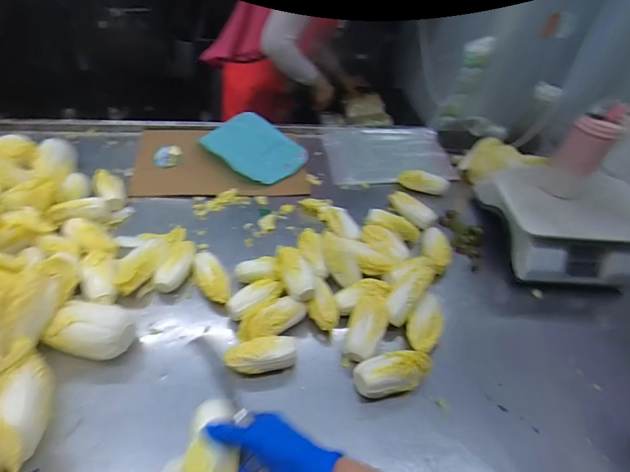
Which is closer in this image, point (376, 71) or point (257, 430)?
point (257, 430)

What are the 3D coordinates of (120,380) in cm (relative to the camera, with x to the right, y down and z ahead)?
(-29.1, 21.6, 57.4)

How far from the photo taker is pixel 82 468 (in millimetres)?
499

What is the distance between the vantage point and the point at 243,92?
1.275 m

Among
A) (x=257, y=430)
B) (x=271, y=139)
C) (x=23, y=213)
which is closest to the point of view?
(x=257, y=430)

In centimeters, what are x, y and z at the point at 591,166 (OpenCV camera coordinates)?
(52.2, -13.3, 77.4)

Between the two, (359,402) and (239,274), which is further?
(239,274)

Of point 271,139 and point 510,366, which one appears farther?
point 271,139

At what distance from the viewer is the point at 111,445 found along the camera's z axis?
1.710ft

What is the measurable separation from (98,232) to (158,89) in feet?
6.544

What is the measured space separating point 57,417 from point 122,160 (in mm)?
657

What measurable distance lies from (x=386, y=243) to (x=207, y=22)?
5.356 feet

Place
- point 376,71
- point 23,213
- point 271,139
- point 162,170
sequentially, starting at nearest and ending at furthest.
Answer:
1. point 23,213
2. point 162,170
3. point 271,139
4. point 376,71

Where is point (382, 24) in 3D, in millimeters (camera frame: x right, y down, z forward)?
(286, -902, 1698)

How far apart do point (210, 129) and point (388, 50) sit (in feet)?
3.394

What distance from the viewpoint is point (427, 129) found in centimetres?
119.6

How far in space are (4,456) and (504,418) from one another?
663 millimetres

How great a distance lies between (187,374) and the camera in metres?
0.592

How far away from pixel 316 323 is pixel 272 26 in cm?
89.1

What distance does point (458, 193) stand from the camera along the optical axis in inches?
42.67

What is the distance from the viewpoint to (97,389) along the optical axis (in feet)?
1.829

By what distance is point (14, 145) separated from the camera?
2.812 feet

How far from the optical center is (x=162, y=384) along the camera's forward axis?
0.579 m
